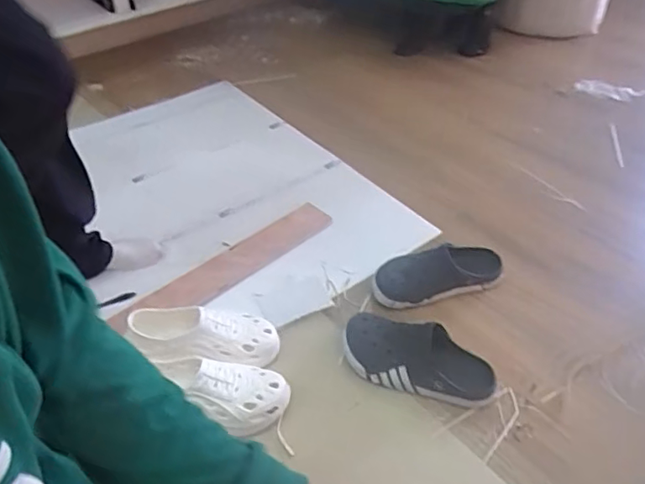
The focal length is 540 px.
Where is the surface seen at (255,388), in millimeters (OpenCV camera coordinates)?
(-108, 238, 880)

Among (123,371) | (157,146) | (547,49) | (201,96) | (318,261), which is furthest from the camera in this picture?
(547,49)

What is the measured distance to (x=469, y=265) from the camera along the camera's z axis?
1.092m

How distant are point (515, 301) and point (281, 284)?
1.562 feet

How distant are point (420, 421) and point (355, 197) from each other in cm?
59.3

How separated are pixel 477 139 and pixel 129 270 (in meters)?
0.982

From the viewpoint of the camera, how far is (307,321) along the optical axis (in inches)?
40.62

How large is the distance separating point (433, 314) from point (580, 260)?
0.387 metres

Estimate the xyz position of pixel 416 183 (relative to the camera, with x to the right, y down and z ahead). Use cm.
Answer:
(23.3, -14.4, 133.5)

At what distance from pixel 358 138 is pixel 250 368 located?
0.920m

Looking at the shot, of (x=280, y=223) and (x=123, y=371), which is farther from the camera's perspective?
(x=280, y=223)

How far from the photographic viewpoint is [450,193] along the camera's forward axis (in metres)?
1.307

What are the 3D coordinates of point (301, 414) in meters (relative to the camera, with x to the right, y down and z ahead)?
(-0.034, 0.285, 0.897)

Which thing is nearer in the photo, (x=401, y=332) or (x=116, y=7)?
(x=401, y=332)

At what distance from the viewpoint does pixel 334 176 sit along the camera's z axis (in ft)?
4.526

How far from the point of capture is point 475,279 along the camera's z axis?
107.2cm

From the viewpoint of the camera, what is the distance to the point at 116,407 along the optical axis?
401 mm

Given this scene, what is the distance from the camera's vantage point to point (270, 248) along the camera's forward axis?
1.181 meters

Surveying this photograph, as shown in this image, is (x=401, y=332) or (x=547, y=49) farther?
(x=547, y=49)

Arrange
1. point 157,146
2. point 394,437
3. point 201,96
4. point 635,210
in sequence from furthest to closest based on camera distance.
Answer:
point 201,96
point 157,146
point 635,210
point 394,437

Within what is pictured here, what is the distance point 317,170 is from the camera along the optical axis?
4.581 ft

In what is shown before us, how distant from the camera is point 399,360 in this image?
0.919 m

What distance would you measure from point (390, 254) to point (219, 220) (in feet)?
1.321
